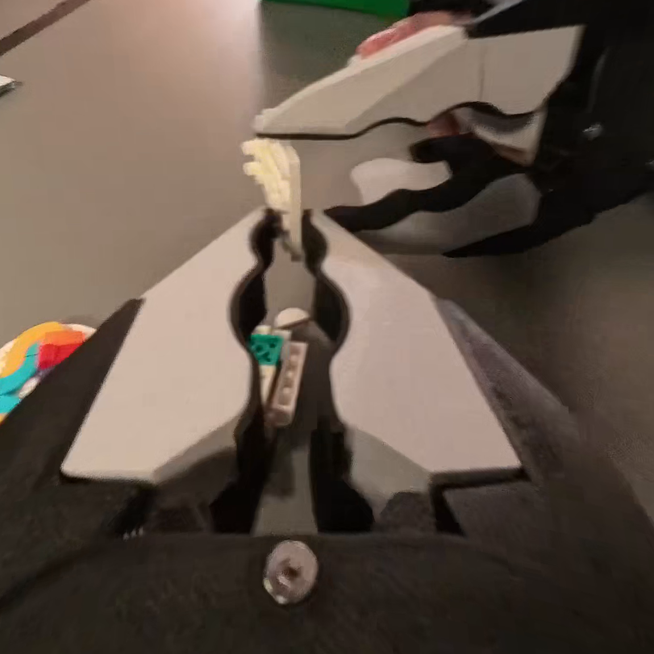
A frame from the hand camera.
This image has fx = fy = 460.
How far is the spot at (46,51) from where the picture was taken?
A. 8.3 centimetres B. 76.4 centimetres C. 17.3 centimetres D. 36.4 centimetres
D.
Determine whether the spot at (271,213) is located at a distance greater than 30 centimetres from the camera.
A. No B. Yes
A.
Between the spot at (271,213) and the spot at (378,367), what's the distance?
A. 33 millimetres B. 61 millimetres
B.
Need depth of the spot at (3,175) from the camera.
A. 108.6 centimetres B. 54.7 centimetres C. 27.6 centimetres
C.
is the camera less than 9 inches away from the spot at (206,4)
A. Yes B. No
B.
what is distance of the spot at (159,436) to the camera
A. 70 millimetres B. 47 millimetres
A.
